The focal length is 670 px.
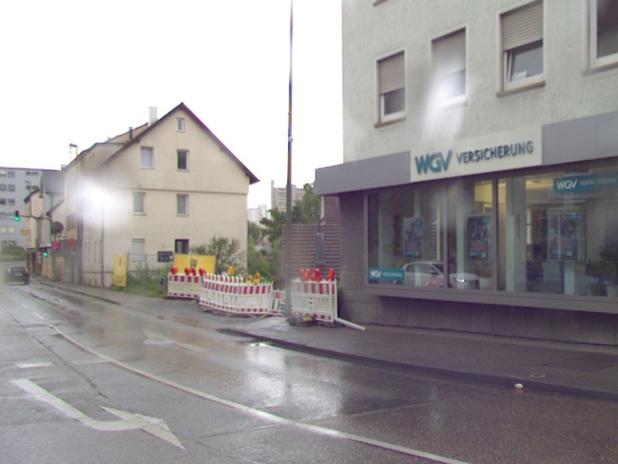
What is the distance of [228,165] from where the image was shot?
46.5 metres

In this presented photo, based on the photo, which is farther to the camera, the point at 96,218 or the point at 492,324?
the point at 96,218

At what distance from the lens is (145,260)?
43778mm

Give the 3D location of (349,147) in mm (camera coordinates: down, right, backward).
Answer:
(-2024, 1025, -16665)

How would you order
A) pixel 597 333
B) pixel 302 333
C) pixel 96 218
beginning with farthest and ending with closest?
pixel 96 218 > pixel 302 333 > pixel 597 333

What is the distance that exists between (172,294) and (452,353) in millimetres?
20263

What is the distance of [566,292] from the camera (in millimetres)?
11224

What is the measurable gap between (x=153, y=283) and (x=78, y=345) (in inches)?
938

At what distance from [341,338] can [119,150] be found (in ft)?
117

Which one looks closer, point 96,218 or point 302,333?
point 302,333

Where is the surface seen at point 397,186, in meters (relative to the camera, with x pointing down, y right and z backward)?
(-0.94, 1.93, -14.41)

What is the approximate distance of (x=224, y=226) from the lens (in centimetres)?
4622

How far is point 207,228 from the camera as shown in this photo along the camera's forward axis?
45.7 metres

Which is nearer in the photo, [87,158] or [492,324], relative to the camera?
[492,324]

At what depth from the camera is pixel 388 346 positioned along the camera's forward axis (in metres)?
12.3

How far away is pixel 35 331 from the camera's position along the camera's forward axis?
1768 cm

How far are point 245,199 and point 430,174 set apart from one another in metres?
34.5

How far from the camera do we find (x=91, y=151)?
1849 inches

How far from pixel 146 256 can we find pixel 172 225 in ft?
8.33

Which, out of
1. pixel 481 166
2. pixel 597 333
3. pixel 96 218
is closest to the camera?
pixel 597 333

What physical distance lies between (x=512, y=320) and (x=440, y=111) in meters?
4.50

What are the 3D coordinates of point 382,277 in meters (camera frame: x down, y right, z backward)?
(0.99, 1.67, -14.90)

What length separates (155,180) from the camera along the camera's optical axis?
44.2 m
